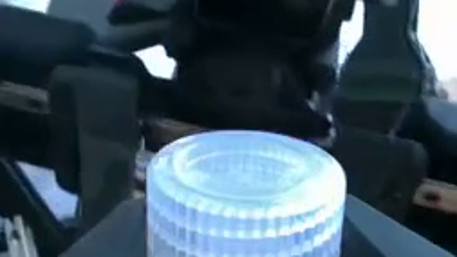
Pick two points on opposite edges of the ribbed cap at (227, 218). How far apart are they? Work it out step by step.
Real size: about 2.9 cm
Endpoints: (149, 218), (342, 218)
Size in pixels = 342 - 149 = 193 px
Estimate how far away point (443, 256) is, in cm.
8.0
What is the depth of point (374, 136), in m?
0.178
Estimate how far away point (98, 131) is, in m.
0.179
